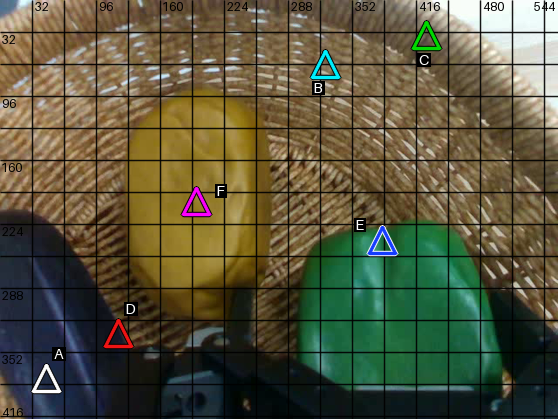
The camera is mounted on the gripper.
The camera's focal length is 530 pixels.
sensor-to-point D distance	218 millimetres
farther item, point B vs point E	Point B
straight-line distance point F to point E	64 millimetres
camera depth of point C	177 millimetres
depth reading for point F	181 millimetres
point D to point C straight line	164 millimetres
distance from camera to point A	193 millimetres
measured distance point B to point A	159 millimetres
